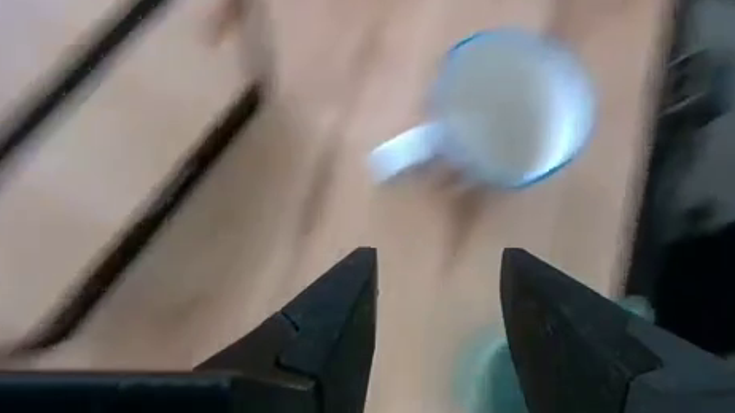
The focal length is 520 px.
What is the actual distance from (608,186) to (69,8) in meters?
0.377

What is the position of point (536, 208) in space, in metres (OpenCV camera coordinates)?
(0.122, 0.002, 0.364)

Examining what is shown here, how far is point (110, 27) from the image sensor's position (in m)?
0.173

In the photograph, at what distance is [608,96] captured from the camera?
0.386m

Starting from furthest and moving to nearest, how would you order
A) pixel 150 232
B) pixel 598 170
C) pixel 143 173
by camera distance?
pixel 598 170 → pixel 150 232 → pixel 143 173

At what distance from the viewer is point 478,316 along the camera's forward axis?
0.348 meters

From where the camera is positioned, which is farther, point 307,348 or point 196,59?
point 196,59

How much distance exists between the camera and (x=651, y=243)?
1.199 ft

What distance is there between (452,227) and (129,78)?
22.4 centimetres

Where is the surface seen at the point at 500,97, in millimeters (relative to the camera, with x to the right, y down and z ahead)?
(70, -57, 264)

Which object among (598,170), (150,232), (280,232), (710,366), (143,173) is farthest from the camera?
(598,170)

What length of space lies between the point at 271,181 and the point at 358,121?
7.4 centimetres

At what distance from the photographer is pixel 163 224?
0.336 metres

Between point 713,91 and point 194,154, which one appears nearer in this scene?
point 194,154

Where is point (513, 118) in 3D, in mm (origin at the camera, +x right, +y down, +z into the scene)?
(76, -46, 263)

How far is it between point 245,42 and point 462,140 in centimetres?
19.2

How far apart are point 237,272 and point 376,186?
107 millimetres

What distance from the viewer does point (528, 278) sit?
0.087m

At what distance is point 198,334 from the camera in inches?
13.00

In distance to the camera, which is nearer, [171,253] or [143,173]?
[143,173]

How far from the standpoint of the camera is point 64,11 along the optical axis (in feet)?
1.022

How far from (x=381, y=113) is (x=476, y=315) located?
0.509ft

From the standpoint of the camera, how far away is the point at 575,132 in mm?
265
